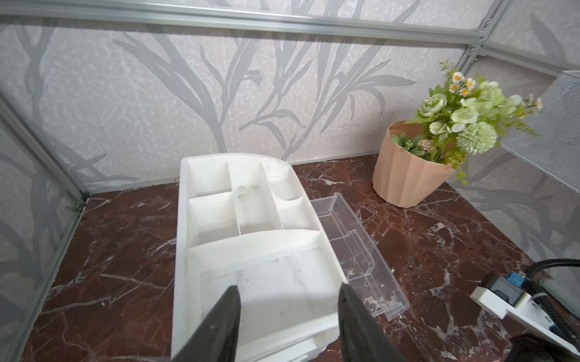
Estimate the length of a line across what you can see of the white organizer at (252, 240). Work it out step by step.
Physical span ≈ 17.8 cm
Edge pixels: (176, 254), (338, 262)
Span in the image = sqrt((338 - 176)^2 + (262 - 254)^2) = 162 px
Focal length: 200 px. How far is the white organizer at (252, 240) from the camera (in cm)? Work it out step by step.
Depth = focal length * physical span / span in the image = 200 * 17.8 / 162 = 22.0 cm
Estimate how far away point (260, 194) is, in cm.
33.1
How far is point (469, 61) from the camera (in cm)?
67.0
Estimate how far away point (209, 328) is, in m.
0.069
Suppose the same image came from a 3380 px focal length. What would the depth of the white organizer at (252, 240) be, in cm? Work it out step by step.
Depth = focal length * physical span / span in the image = 3380 * 17.8 / 162 = 371.4 cm
